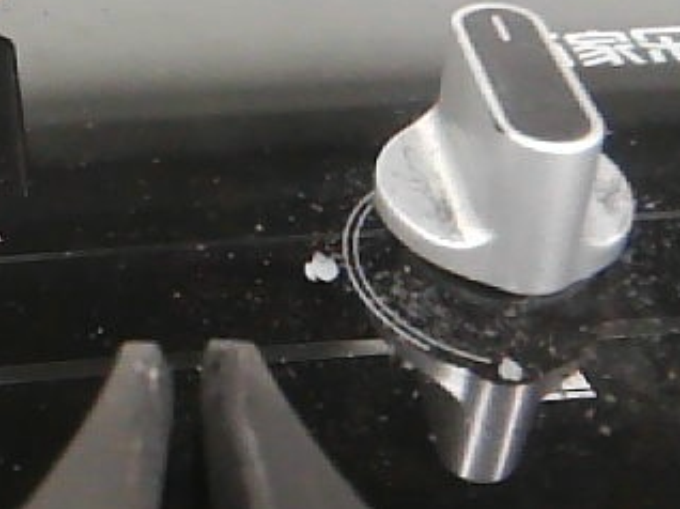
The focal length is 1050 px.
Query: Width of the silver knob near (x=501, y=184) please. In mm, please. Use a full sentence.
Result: The physical width of the silver knob near (x=501, y=184) comes out to 38 mm.
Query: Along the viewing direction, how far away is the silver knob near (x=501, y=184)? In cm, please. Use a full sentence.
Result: The estimated depth of the silver knob near (x=501, y=184) from the camera is 16.5 cm.
